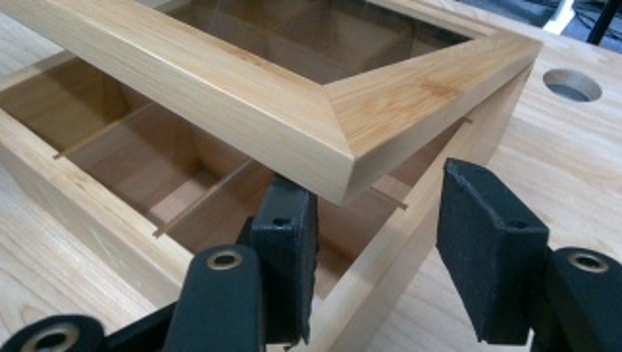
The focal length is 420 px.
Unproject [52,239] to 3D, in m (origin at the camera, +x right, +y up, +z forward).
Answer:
(-0.151, -0.037, 0.255)

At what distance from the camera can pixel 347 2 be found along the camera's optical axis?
30.1 cm

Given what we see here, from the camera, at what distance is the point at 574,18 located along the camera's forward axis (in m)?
1.632

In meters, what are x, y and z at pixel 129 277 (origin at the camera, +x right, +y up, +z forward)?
(-0.090, -0.051, 0.216)

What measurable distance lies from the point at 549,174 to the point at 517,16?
1677 millimetres

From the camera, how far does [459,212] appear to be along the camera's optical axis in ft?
0.286

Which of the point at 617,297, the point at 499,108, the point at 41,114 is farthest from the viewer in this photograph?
the point at 41,114

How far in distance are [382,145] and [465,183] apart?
0.019m

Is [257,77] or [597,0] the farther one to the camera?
[597,0]

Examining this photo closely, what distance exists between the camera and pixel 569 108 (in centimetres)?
33.2

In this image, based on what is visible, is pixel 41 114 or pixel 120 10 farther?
pixel 41 114

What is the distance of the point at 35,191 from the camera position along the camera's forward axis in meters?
0.238

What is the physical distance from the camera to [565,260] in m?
0.065

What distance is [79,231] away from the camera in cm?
22.7

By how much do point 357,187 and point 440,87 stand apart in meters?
0.076

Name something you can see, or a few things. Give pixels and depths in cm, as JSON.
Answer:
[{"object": "box wall", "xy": [393, 270], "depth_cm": 16.5}]

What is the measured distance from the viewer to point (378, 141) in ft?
0.290

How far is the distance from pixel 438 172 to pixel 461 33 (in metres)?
0.127
